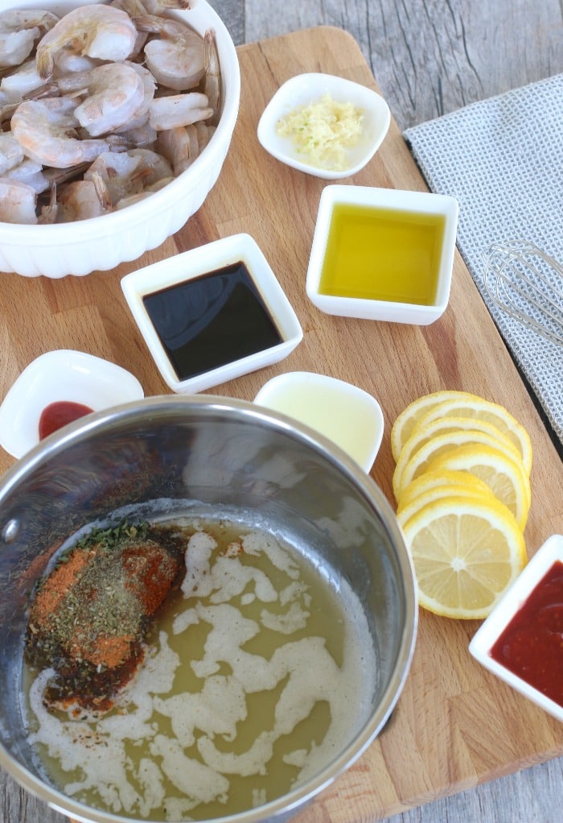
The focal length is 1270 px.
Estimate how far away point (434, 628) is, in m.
0.627
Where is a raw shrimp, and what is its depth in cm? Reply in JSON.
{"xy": [52, 134], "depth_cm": 63.0}
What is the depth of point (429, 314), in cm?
66.9
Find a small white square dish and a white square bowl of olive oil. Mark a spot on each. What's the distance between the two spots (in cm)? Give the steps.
Small white square dish: at (211, 314), depth ≈ 67.2 cm
White square bowl of olive oil: at (382, 254), depth ≈ 69.4 cm
Gap in the image plane ≈ 9.8 cm
Depth gap = 69.4 - 67.2 = 2.2 cm
Distance = √(gap in the image plane² + depth gap²) = √(9.8² + 2.2²) = 10.0 cm
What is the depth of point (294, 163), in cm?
70.6
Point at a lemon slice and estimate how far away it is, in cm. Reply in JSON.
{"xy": [445, 440], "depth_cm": 63.0}
